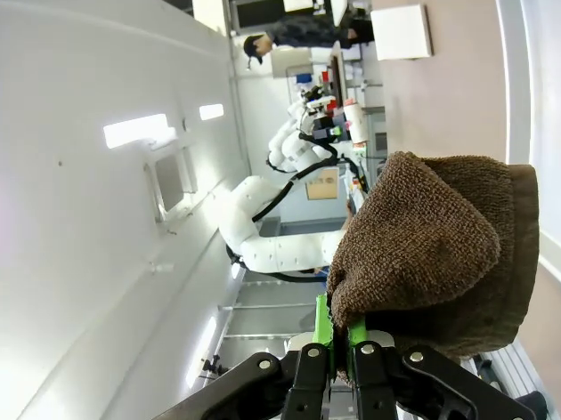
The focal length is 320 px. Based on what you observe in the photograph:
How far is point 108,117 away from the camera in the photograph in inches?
83.75

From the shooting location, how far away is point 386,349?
0.314 ft

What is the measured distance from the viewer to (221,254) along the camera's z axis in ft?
13.37

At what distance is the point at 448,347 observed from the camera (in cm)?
12.2

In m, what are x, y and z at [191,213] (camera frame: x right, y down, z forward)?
(-0.958, 0.031, 3.429)

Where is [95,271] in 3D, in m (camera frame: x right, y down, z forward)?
(-1.207, 0.398, 1.865)

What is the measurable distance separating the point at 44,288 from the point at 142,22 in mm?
2533

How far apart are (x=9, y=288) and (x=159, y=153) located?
6.451ft

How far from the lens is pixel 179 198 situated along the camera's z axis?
3.21m

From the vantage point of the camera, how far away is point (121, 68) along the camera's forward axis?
90.33 inches

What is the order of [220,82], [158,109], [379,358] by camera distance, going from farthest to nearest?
1. [220,82]
2. [158,109]
3. [379,358]

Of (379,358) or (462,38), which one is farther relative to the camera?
(462,38)

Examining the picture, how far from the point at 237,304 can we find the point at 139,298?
2128 millimetres

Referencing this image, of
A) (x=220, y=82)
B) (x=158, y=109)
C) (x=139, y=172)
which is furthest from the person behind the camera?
(x=220, y=82)

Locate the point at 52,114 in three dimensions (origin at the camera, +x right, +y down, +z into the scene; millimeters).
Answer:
(-1366, -587, 1557)

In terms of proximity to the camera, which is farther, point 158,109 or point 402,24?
point 158,109

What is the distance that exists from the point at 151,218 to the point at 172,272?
57.0 cm

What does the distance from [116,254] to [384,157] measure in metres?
2.04

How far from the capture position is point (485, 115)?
1.219 feet

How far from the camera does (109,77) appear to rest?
214.9 centimetres

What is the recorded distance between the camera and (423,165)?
109mm

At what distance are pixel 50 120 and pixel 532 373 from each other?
2.22m

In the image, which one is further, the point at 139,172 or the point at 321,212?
the point at 321,212
